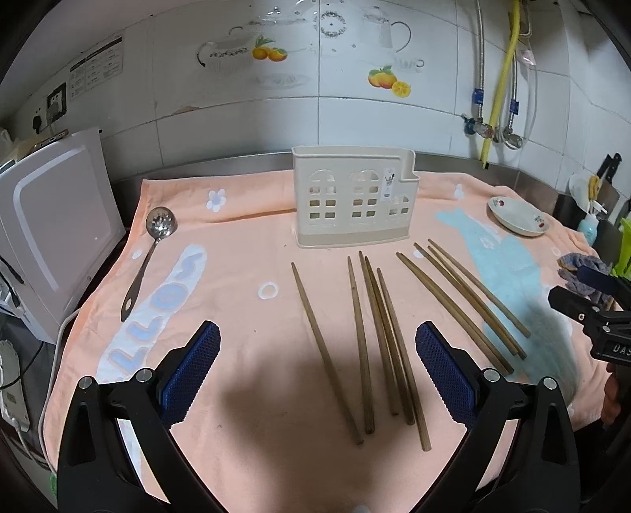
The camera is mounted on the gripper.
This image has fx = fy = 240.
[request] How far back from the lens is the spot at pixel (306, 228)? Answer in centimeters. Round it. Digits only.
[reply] 36
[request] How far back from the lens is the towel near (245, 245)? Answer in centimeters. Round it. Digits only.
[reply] 38
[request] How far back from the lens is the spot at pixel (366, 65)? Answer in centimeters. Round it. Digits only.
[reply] 37
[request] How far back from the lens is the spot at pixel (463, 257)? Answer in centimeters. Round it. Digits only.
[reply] 36
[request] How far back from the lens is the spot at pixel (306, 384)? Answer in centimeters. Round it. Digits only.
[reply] 20
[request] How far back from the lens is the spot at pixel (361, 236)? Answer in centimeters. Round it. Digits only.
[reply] 37
